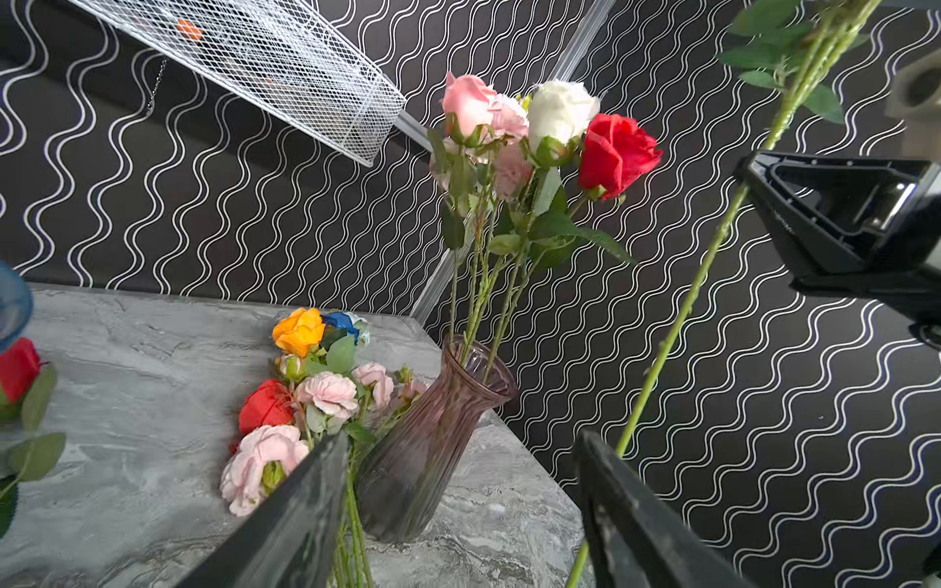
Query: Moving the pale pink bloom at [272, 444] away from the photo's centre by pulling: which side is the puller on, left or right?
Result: left
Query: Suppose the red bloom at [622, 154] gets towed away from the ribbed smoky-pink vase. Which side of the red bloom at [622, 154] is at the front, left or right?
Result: right
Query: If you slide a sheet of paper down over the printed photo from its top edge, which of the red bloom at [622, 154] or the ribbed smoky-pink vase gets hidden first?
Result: the red bloom
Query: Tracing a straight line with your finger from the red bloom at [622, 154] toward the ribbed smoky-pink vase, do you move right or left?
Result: left
